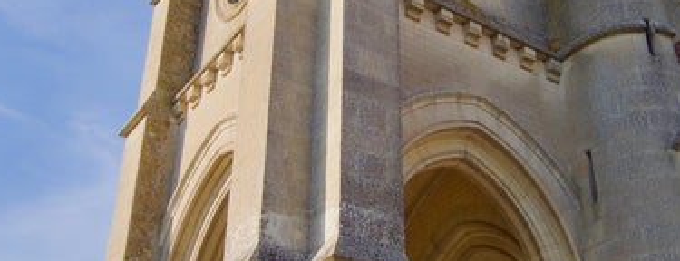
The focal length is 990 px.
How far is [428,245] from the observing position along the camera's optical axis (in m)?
13.2

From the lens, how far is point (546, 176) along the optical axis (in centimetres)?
1053

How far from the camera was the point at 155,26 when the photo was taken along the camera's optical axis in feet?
46.5

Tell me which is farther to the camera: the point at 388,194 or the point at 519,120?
the point at 519,120

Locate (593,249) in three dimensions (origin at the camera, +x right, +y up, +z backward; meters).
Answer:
(2.64, -1.24, -10.21)

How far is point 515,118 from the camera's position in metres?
10.6

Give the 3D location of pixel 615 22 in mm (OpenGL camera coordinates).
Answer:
(3147, 1232, -11174)

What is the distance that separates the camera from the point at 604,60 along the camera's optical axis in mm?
11045

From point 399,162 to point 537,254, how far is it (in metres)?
2.55

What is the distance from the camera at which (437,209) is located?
42.8 feet

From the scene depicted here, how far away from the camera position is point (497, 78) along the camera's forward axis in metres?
10.8

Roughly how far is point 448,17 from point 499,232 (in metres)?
3.05

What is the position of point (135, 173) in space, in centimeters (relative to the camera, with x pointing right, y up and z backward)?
(-252, -52, -1232)

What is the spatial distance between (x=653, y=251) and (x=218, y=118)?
5003mm

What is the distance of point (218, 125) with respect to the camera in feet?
37.2

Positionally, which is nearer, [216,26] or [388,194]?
[388,194]

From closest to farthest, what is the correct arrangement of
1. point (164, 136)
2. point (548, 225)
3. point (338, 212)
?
point (338, 212), point (548, 225), point (164, 136)

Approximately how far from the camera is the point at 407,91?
975cm

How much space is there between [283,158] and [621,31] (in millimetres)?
4687

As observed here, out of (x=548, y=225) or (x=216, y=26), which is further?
(x=216, y=26)

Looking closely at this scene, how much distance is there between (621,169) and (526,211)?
1080 mm

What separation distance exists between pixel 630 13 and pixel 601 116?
1396mm

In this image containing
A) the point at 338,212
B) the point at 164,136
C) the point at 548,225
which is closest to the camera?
the point at 338,212
